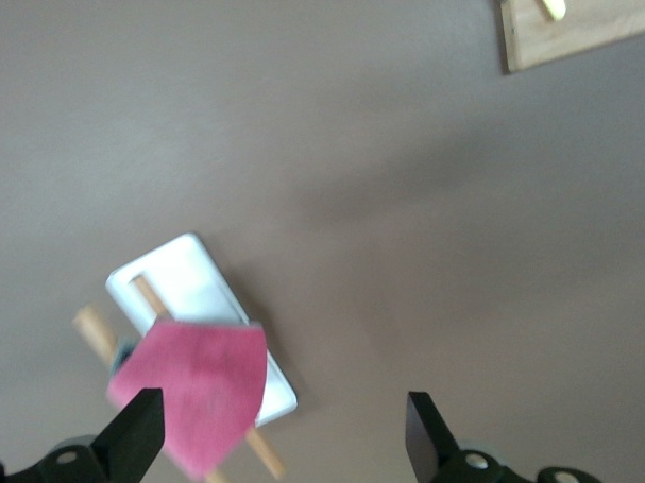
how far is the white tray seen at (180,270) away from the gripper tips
30.2 centimeters.
